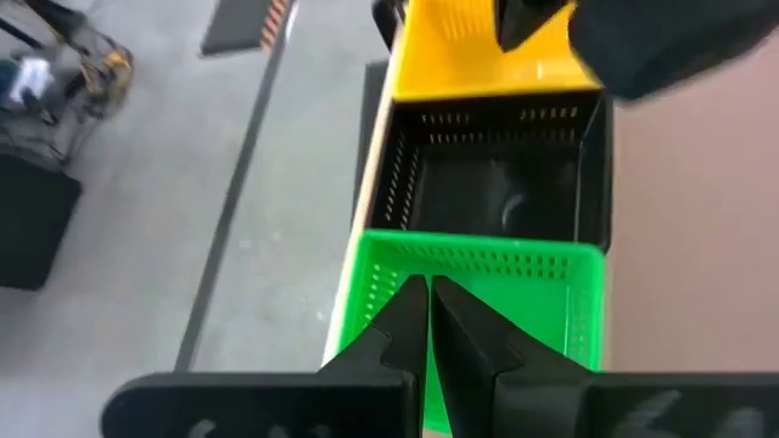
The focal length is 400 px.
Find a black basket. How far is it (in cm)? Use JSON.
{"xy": [496, 168], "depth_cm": 34.3}
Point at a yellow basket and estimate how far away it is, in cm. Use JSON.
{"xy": [455, 66], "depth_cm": 39.5}
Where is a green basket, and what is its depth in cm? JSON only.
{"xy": [537, 279], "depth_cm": 28.4}
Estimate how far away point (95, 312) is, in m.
1.742
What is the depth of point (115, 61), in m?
2.358
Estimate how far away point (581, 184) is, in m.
0.304
